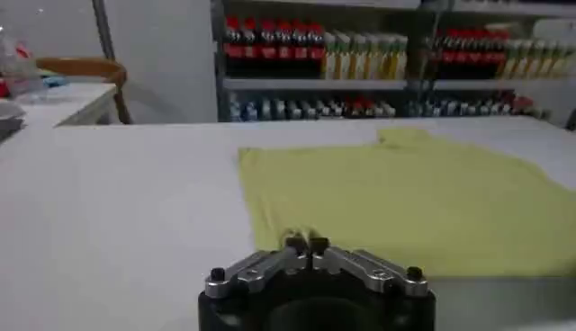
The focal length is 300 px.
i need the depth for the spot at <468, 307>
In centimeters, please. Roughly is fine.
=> The camera is 28 centimeters from the spot at <468, 307>.
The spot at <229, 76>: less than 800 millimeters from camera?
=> nope
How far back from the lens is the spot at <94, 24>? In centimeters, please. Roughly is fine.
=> It's roughly 162 centimeters from the lens.
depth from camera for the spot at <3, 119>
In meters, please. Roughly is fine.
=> About 0.61 meters.
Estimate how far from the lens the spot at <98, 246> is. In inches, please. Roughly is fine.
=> Its depth is about 13 inches.
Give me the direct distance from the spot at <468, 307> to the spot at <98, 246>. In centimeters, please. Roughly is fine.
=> Estimated: 39 centimeters.
